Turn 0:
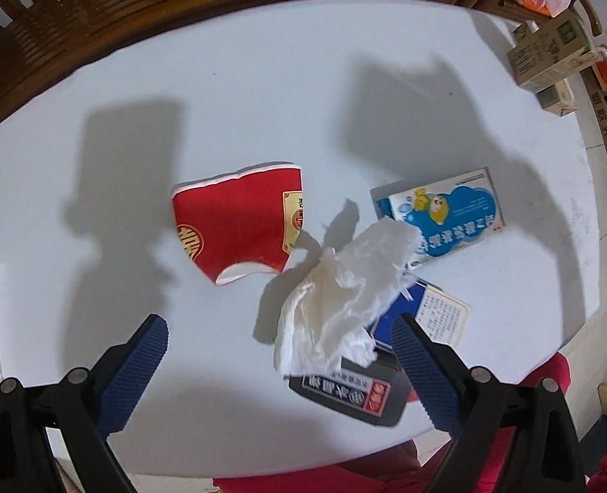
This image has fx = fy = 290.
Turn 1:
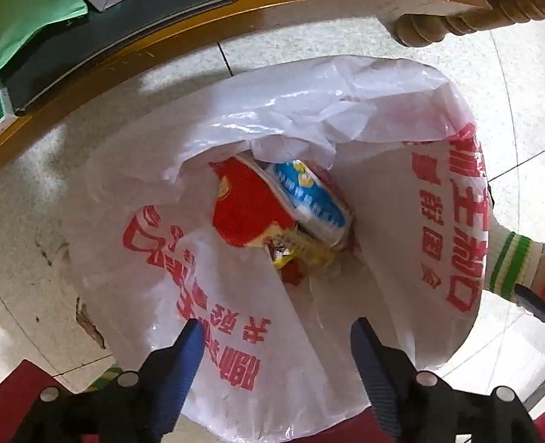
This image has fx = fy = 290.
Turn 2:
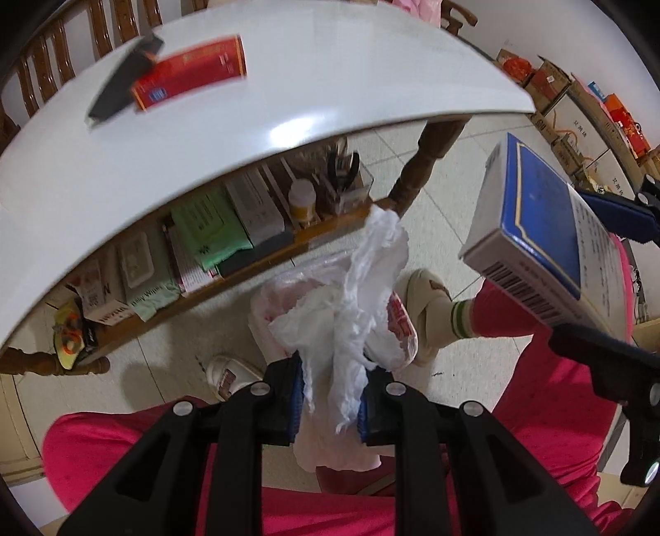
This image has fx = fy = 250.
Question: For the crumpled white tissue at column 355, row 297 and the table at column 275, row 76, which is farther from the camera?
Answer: the table

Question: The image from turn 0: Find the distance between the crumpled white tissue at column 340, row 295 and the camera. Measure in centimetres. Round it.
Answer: 18 centimeters

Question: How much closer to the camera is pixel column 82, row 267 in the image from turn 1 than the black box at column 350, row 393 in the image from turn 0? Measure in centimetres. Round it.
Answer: 8 centimeters

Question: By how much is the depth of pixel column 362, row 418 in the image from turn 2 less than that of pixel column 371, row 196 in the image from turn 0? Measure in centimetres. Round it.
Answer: 15 centimeters

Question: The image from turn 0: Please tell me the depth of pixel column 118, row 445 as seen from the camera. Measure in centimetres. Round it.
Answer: 21 centimeters

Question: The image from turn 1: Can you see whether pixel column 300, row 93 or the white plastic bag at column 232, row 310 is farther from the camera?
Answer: the white plastic bag at column 232, row 310

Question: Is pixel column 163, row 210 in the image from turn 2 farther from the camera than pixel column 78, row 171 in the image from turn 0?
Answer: no

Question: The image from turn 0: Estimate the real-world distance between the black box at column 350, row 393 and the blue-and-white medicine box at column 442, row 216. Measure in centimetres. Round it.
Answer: 15 centimeters

